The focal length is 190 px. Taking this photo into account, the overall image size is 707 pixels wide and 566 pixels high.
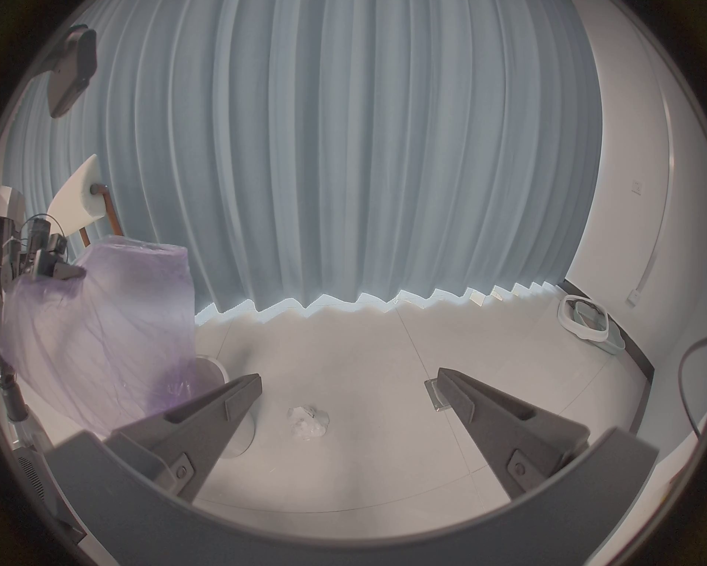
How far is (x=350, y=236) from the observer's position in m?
0.72

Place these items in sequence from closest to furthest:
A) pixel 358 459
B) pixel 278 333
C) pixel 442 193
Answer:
pixel 358 459 < pixel 442 193 < pixel 278 333

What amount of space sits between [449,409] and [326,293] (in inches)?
27.55

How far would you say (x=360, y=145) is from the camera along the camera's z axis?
0.54 metres

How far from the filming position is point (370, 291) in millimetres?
917

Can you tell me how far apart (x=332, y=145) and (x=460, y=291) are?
90.3cm

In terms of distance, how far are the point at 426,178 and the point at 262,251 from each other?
71.3 centimetres

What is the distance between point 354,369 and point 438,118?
3.117 feet

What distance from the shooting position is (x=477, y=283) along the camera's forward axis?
93.0 cm

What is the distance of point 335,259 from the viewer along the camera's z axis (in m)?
0.82

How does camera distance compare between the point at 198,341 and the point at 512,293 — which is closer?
the point at 198,341

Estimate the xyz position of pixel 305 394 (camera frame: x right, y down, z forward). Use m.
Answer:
(-0.156, 0.361, 0.558)

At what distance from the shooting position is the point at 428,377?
1.999 feet

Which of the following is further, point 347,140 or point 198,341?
point 198,341

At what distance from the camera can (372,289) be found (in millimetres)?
909

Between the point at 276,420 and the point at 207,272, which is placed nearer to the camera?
the point at 276,420

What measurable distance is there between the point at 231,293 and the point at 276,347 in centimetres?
35.4

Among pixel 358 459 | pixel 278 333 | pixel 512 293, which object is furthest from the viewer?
pixel 512 293

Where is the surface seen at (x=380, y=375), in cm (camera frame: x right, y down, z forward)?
(9.4, 32.1, 62.3)

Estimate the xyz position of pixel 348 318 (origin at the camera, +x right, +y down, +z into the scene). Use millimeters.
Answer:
(-21, 159, 869)

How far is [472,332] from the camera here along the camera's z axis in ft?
2.54

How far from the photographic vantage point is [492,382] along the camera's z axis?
21.91 inches

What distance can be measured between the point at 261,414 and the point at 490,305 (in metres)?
1.16
